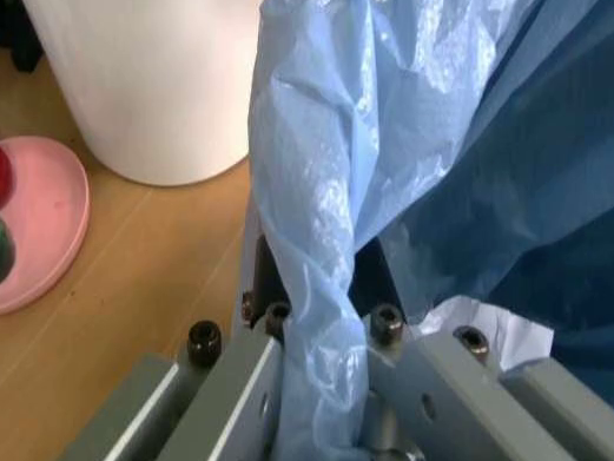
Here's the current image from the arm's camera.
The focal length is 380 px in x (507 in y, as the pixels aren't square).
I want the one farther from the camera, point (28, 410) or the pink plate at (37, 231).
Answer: The pink plate at (37, 231).
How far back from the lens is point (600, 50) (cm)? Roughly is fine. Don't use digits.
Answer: Seventeen centimetres.
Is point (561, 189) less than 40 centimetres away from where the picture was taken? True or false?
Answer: True.
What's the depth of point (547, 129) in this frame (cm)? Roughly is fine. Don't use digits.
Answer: Twenty centimetres.
